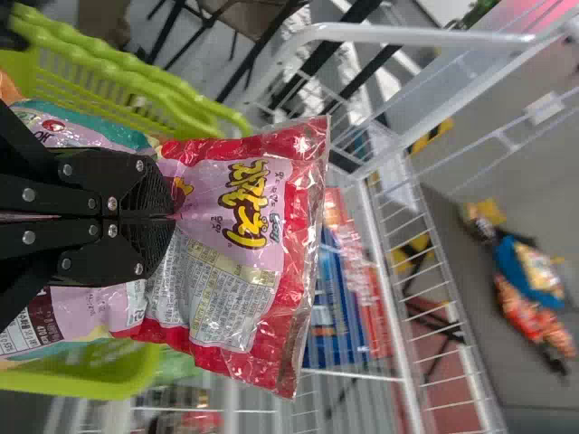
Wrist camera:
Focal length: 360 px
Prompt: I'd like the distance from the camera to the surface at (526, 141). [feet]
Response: 4.9 feet

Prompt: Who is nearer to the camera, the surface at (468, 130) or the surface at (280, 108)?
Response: The surface at (468, 130)

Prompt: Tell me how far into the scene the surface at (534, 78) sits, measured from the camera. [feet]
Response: 5.5 feet

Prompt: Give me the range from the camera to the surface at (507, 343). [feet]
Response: 3.6 feet

